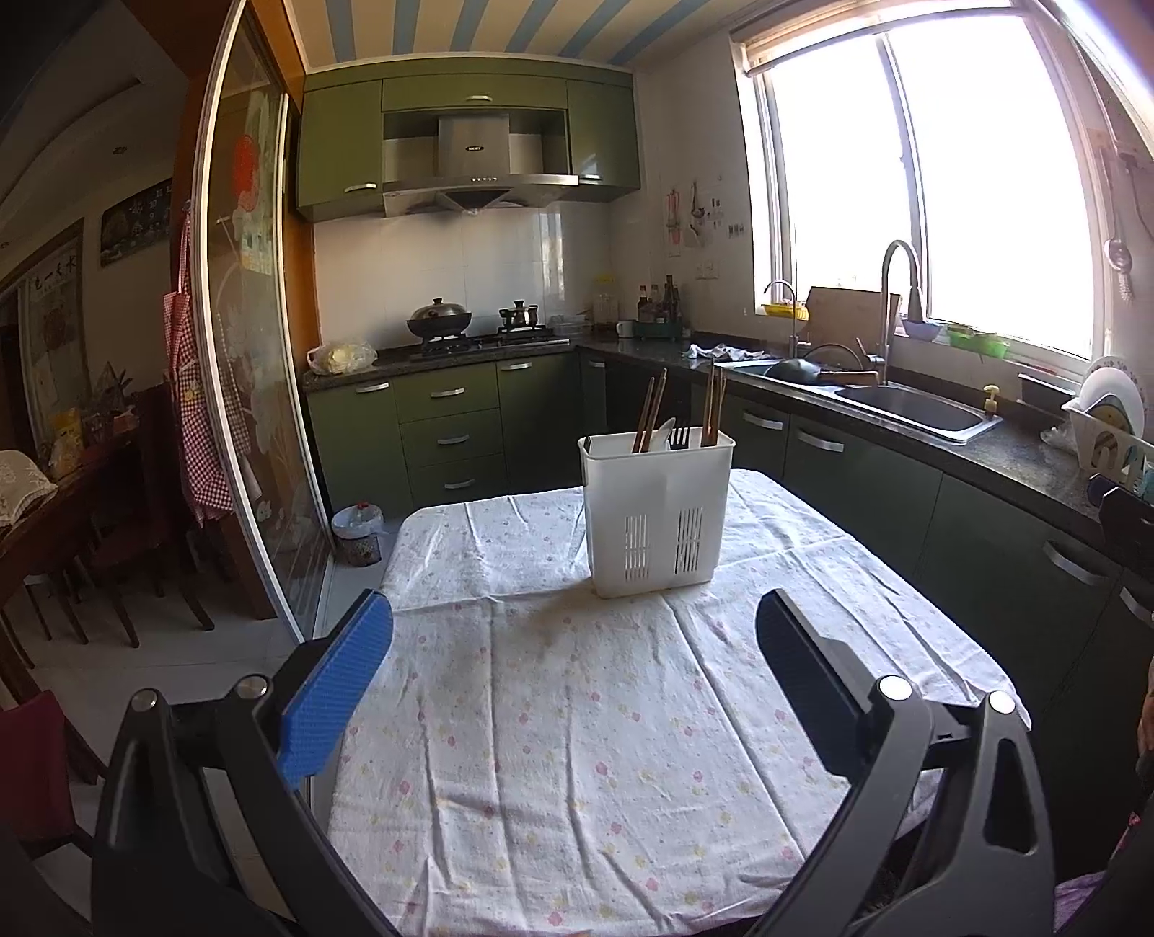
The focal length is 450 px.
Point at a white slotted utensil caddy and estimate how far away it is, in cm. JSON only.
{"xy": [655, 510], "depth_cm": 40.5}
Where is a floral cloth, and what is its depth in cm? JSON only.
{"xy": [578, 721], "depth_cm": 29.9}
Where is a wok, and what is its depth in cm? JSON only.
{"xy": [441, 318], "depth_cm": 190.1}
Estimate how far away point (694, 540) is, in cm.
42.6
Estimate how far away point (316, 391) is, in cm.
163.8
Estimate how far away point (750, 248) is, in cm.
155.4
